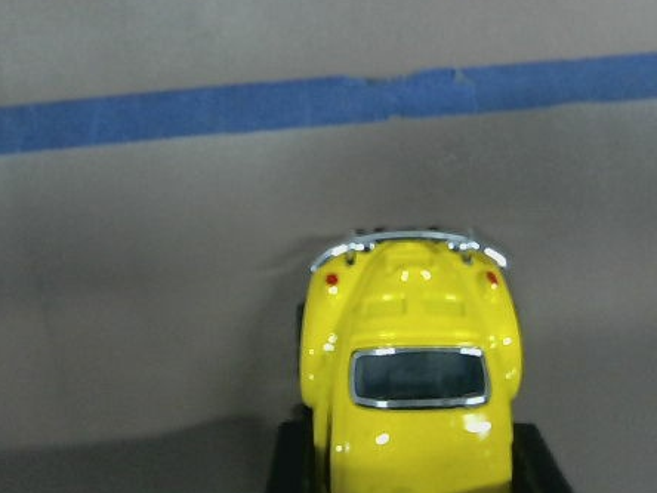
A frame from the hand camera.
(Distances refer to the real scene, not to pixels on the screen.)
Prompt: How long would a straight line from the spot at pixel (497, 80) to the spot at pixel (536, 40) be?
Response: 1.2 cm

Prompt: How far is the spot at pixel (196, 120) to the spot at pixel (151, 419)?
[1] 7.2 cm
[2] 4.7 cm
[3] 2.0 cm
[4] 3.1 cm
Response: [1]

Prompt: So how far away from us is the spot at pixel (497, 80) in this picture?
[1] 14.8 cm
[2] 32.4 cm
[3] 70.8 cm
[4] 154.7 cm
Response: [1]

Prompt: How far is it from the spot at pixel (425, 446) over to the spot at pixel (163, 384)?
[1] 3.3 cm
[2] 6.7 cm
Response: [2]

